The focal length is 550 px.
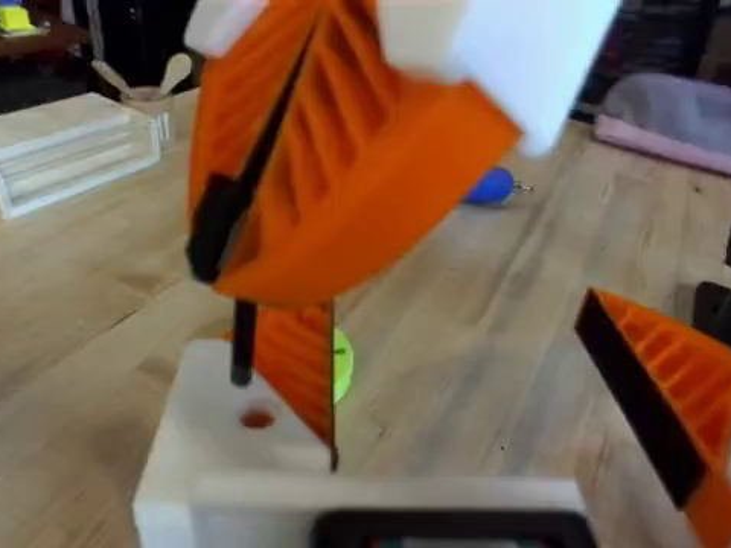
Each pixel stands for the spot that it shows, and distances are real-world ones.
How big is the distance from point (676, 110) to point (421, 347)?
1.982 ft

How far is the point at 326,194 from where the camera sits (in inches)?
4.38

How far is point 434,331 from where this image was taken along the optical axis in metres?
0.453

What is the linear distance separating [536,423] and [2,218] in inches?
19.78

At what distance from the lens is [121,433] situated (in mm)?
336

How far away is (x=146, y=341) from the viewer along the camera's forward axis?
1.319 feet

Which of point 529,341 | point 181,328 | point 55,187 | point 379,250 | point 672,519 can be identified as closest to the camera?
point 379,250

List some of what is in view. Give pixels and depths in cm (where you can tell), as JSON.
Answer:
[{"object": "thin black screw", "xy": [242, 326]}, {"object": "white holder", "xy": [201, 458], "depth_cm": 8.8}]

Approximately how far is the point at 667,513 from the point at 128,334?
14.83 inches

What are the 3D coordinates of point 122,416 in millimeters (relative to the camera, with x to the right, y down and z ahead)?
(-157, 92, 347)

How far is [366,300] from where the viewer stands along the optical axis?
1.550 feet

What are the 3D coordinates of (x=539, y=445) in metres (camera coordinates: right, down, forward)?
(0.114, 0.113, 0.373)

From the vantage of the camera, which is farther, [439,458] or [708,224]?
[708,224]

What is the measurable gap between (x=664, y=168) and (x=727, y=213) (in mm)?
124

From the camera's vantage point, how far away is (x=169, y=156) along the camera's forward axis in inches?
25.74

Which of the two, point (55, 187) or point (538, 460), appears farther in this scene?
point (55, 187)

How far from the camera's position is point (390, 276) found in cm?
50.6

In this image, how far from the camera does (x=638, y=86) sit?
0.828 m
